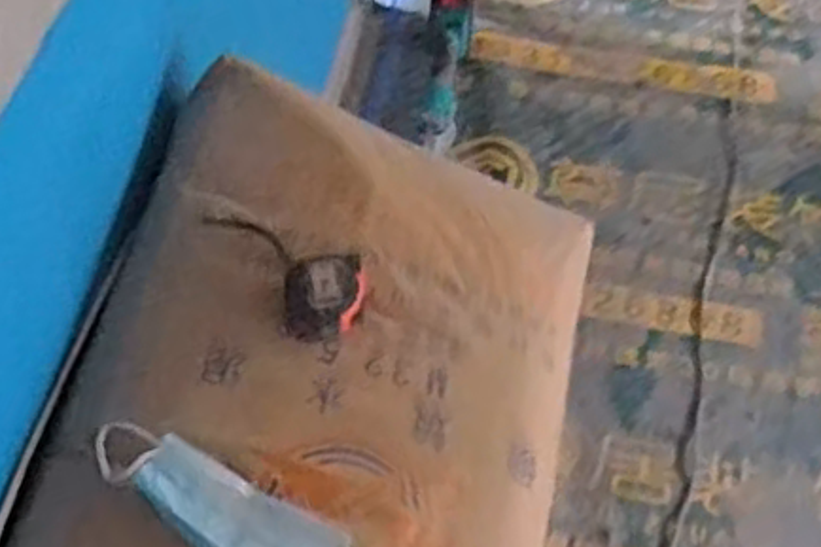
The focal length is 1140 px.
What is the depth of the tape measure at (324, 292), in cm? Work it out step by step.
Edges: (325, 254), (325, 341)
Actual size ~ 7.0 cm
Size in the image = 341 - 254 = 87 px
Distance from the camera = focal length * actual size / size in the image = 1140 * 7.0 / 87 = 91.7 cm
